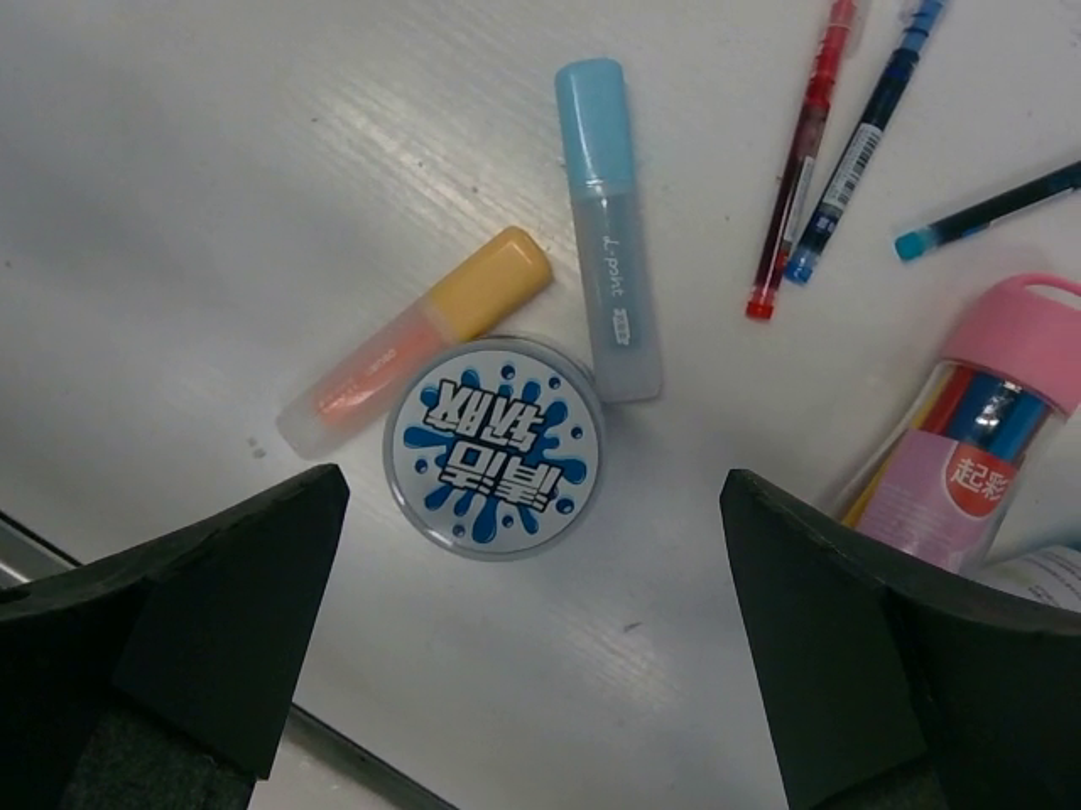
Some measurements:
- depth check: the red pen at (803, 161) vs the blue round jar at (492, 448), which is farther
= red pen
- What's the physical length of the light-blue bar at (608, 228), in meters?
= 0.116
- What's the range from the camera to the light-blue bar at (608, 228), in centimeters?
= 22.9
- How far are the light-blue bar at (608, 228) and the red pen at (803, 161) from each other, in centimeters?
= 7.3
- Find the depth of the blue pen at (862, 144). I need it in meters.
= 0.230
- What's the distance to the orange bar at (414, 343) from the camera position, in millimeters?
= 238
